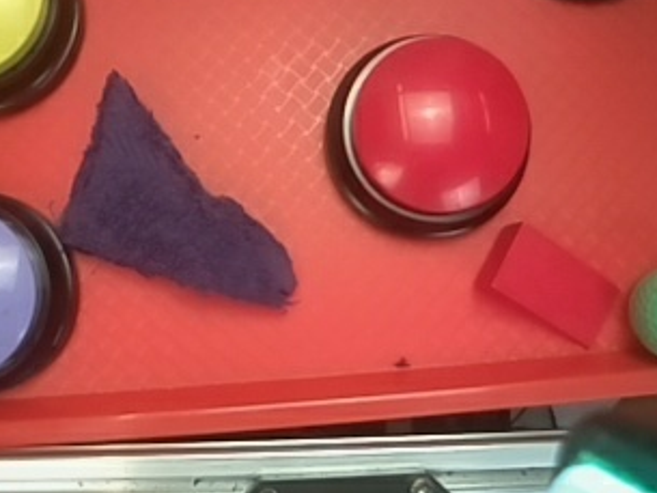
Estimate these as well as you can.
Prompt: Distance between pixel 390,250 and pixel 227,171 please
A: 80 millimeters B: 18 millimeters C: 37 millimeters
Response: A

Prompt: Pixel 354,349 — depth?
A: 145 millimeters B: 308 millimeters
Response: B

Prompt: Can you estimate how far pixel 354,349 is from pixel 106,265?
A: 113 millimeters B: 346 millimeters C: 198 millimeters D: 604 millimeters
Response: A

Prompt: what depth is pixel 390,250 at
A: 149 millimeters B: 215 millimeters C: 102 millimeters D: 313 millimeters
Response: D

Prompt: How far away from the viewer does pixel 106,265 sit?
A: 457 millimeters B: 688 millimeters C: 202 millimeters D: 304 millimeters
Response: D

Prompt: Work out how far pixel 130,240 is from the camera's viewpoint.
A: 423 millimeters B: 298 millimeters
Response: B

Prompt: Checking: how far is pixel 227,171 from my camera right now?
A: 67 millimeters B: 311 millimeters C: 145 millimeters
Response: B

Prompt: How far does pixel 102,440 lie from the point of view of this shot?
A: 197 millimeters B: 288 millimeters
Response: B

